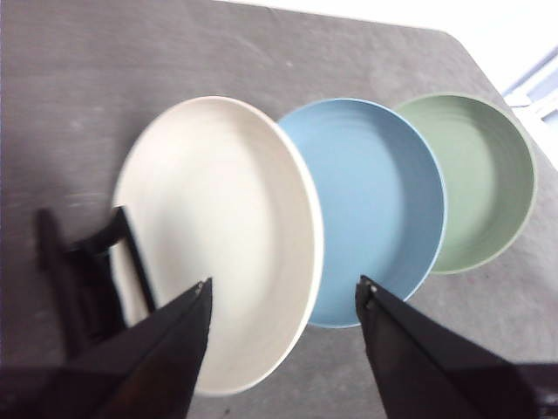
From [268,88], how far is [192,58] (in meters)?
0.110

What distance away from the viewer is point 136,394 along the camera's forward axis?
0.260 feet

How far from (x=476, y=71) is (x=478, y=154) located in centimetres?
60.1

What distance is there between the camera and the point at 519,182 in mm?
403

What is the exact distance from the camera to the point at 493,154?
426 millimetres

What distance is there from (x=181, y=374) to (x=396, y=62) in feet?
2.587

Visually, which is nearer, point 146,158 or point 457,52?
point 146,158

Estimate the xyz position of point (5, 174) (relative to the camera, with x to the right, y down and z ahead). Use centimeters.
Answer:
(-24.8, -3.2, 35.2)

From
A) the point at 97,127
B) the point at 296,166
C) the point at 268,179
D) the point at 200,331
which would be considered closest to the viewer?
the point at 200,331

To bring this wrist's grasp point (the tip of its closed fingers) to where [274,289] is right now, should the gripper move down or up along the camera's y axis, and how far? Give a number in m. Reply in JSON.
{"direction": "down", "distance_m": 0.025}

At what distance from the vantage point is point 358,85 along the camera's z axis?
674mm

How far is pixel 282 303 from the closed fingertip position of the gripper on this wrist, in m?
0.119

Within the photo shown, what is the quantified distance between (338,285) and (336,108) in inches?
6.31

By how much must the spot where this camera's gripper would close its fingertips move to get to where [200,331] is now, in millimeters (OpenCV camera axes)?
(-24, 8, -18)

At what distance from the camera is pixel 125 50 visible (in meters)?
0.488

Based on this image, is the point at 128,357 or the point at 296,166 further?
the point at 296,166

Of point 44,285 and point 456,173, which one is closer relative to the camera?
point 44,285

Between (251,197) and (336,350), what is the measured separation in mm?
202

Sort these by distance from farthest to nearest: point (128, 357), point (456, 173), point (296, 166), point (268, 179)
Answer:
point (456, 173), point (268, 179), point (296, 166), point (128, 357)

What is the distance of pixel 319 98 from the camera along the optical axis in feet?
1.998

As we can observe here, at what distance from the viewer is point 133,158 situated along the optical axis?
0.333m

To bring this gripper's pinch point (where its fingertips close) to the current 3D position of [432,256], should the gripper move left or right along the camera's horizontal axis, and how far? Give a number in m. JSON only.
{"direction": "right", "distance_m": 0.112}

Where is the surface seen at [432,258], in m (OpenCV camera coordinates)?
(0.112, 0.037, 0.303)

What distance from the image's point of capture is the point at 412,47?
0.842 m

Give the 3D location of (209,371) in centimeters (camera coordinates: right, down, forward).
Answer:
(-5.1, 10.9, 26.8)

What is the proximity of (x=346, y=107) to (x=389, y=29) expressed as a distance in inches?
22.99

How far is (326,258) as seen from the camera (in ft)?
1.223
